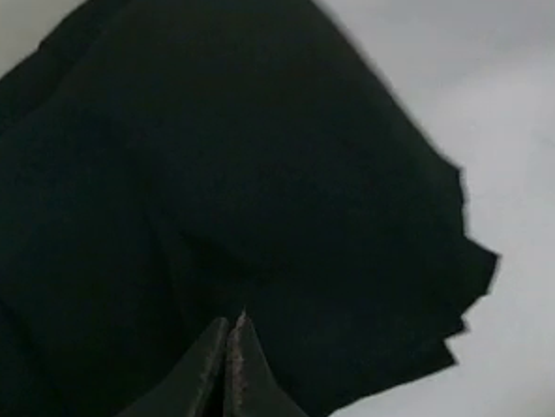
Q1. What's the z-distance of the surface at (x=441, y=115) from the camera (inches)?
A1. about 15.6 inches

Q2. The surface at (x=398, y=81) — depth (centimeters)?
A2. about 37.8 centimeters

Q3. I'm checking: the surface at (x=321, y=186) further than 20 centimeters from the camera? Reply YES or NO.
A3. YES

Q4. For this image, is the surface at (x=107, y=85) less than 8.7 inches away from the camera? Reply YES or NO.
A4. NO

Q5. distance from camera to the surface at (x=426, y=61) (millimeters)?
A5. about 384 millimeters

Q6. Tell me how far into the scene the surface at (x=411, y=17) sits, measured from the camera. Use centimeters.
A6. about 37.5 centimeters

